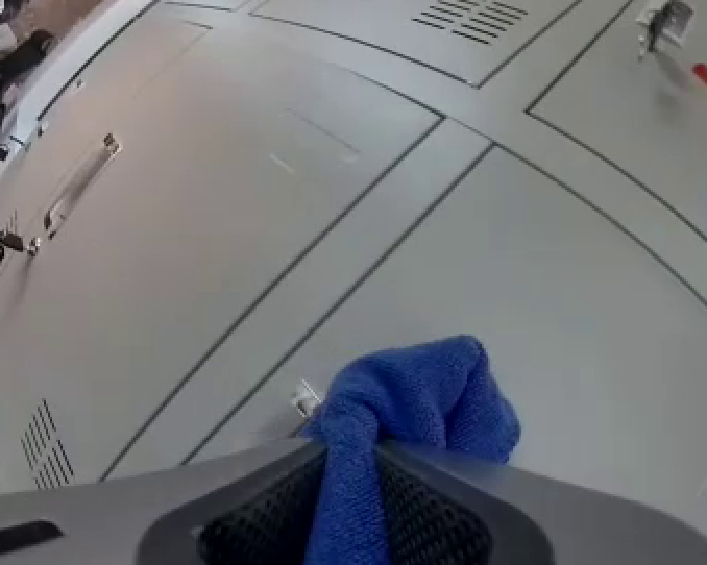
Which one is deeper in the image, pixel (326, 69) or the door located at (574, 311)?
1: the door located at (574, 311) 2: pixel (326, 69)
2
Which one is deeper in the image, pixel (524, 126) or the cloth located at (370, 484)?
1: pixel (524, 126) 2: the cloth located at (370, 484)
1
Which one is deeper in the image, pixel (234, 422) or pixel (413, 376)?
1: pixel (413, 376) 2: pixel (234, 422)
2
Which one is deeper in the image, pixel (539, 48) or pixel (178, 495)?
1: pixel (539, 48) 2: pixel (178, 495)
1
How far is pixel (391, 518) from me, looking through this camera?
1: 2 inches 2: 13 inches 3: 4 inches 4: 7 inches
3
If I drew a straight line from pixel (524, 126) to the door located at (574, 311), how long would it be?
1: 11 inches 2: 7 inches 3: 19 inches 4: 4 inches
4
